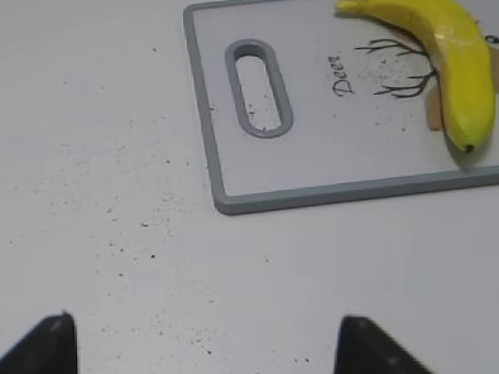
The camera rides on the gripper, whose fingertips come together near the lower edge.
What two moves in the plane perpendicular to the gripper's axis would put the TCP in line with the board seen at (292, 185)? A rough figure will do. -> Right 6 centimeters, down 7 centimeters.
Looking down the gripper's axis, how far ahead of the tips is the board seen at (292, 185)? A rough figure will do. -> About 29 centimeters.
